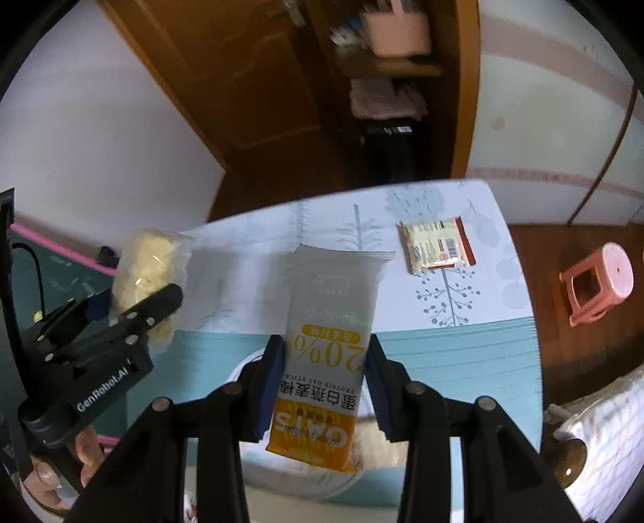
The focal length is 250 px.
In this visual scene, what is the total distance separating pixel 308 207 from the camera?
36.8 centimetres

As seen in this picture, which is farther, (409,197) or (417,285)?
(409,197)

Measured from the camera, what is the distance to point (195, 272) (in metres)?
0.386

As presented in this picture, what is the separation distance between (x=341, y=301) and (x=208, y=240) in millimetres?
369

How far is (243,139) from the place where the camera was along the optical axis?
127.9 centimetres

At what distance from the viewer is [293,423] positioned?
0.105 metres

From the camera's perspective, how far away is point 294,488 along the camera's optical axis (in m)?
0.213

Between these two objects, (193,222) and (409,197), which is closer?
(409,197)

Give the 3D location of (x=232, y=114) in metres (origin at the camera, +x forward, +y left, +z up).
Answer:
(1.099, 0.512, 0.914)

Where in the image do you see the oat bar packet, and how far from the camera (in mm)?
(328, 362), 109 mm

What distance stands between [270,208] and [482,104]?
0.627 metres

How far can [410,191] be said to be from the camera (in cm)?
32.9

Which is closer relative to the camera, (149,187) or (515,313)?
(515,313)

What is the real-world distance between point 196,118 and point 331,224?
1357mm

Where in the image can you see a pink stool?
(600, 282)

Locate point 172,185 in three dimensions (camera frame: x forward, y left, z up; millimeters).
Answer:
(1045, 780, 478)

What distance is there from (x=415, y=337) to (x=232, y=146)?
1.541 m

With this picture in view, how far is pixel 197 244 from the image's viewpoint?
411 mm

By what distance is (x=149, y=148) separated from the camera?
2.814 feet
